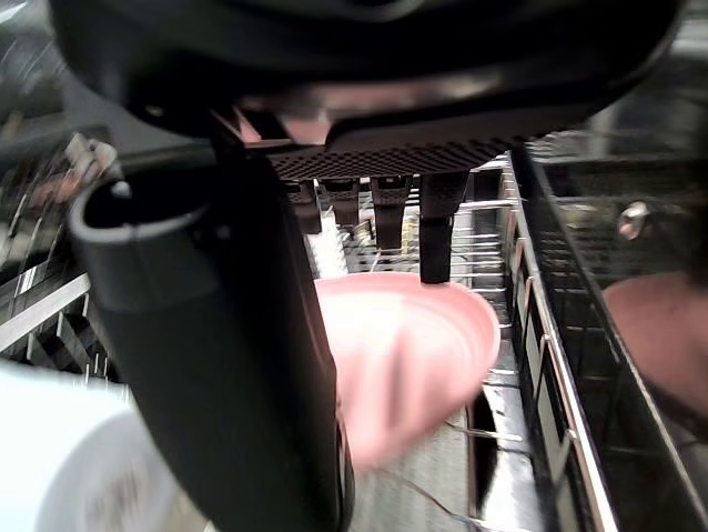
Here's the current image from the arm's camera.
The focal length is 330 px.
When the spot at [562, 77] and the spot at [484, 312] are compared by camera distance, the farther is the spot at [484, 312].
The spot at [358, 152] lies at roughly 7.3 cm from the camera.
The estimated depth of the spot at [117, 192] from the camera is 5.0 cm.
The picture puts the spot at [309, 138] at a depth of 6.3 cm.
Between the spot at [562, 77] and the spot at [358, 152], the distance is 3.8 cm.
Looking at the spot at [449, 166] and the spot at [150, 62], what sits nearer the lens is the spot at [150, 62].
